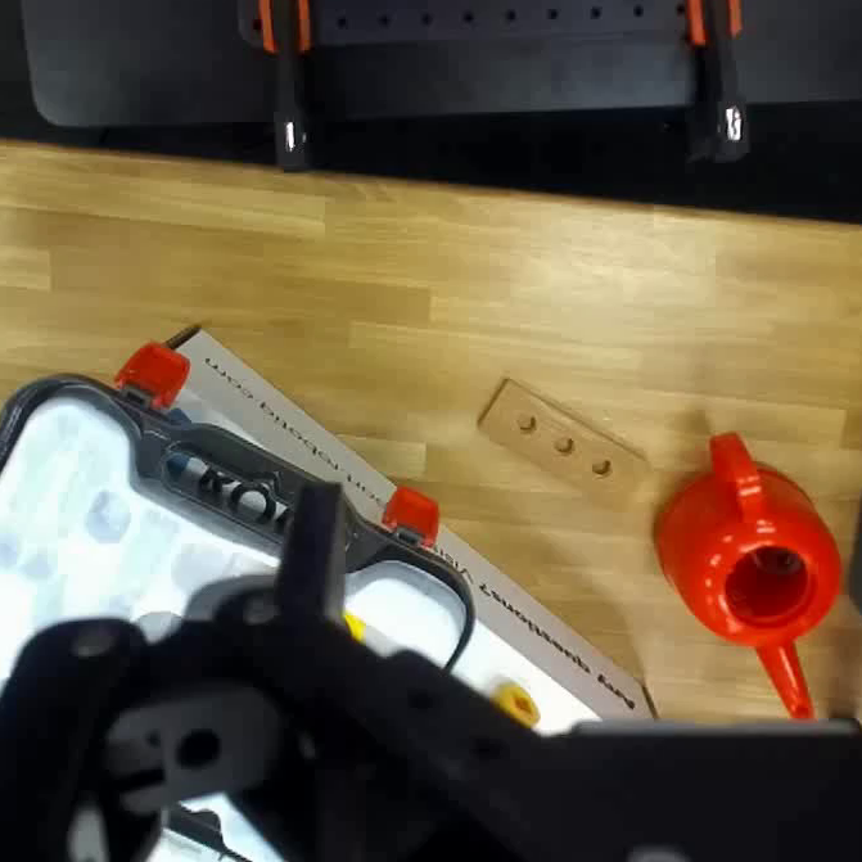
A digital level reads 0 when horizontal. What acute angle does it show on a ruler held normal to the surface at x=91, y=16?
89°

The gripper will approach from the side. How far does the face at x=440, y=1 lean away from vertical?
86°

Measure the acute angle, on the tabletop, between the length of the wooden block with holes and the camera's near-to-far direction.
64°

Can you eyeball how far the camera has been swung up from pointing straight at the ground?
17°

